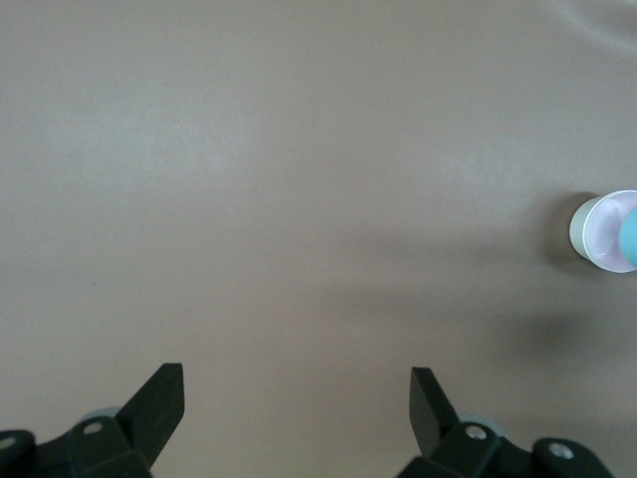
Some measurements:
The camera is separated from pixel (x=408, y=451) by 60.6 cm.
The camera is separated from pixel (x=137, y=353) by 56.3 cm.
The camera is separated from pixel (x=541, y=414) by 61.7 cm.
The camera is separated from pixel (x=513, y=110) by 56.3 cm.
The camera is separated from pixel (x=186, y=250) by 55.1 cm.
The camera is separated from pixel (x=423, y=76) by 54.8 cm.
